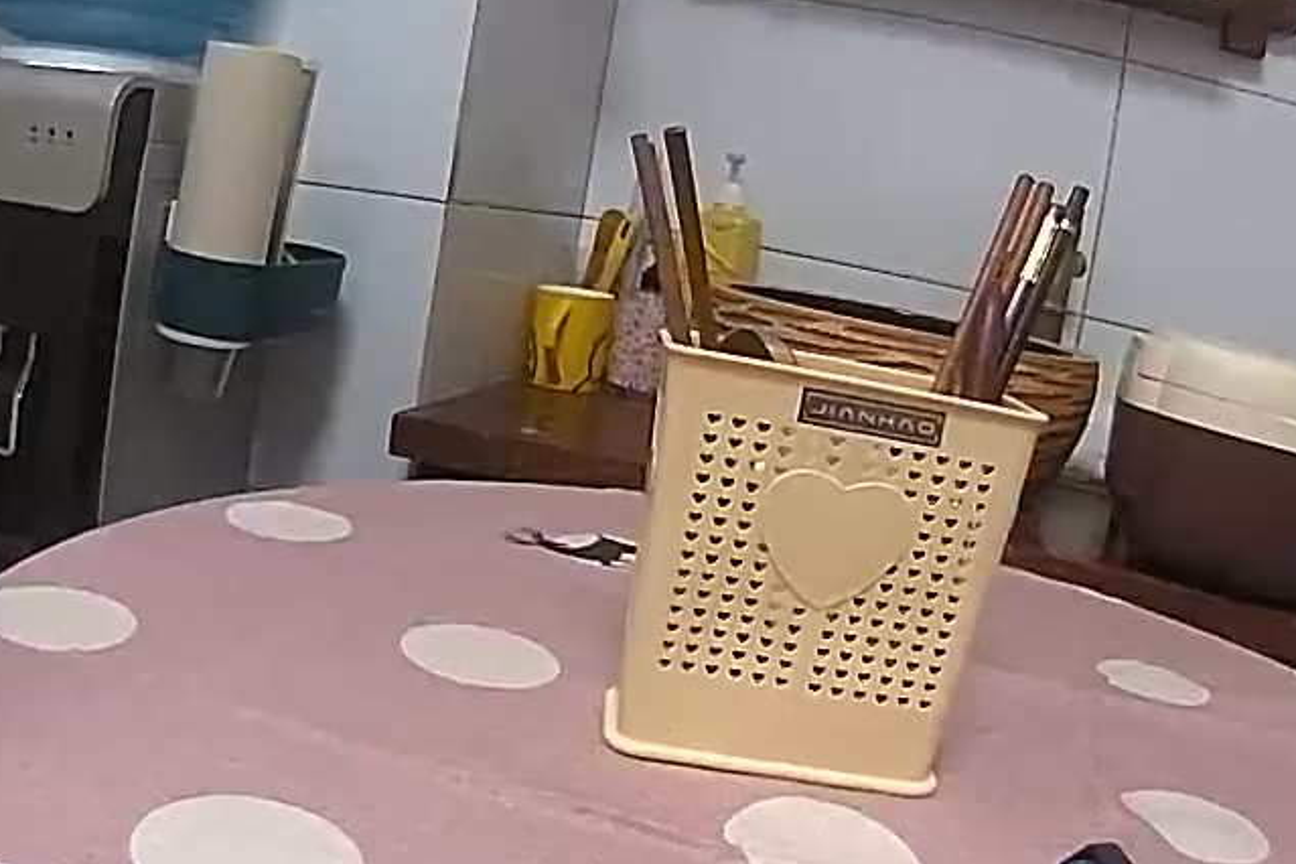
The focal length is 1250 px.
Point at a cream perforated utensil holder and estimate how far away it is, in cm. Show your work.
Pixel: (824, 534)
Edge pixels: (641, 542), (983, 601)
Span in pixels = sqrt((983 - 641)^2 + (601 - 542)^2) = 347 px
Real span ≈ 13.0 cm
Distance from the camera = focal length * real span / span in pixels = 1250 * 13.0 / 347 = 46.8 cm
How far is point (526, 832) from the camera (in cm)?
39.2
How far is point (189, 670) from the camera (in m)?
0.47
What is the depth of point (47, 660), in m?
0.45
